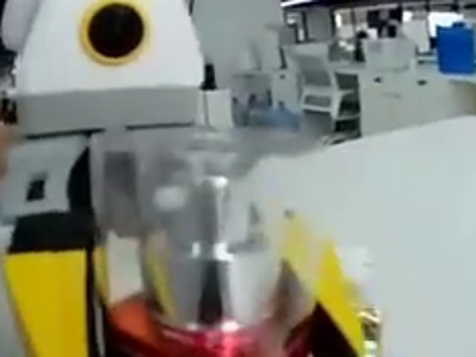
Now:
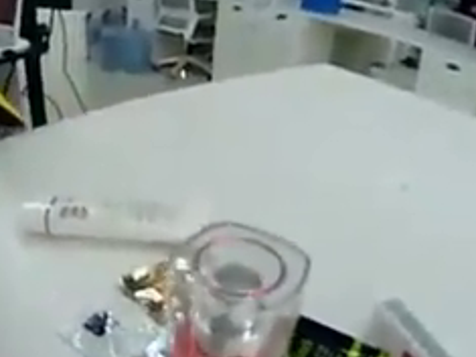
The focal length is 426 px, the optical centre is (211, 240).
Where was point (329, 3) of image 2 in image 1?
[464, 63]
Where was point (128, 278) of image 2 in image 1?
hidden
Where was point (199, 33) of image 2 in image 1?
[345, 110]
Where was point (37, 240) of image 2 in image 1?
hidden
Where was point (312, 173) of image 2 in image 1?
out of view
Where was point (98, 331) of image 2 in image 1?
out of view
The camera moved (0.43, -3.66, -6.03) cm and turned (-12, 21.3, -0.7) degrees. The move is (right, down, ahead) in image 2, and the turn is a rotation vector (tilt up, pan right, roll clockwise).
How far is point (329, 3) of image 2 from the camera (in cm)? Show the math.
Same point in image 1: (464, 63)
Lens distortion: too large to triangulate
Depth: about 249.5 cm
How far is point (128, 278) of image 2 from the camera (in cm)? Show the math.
Same point in image 1: hidden, so can't triangulate
Depth: about 35.9 cm
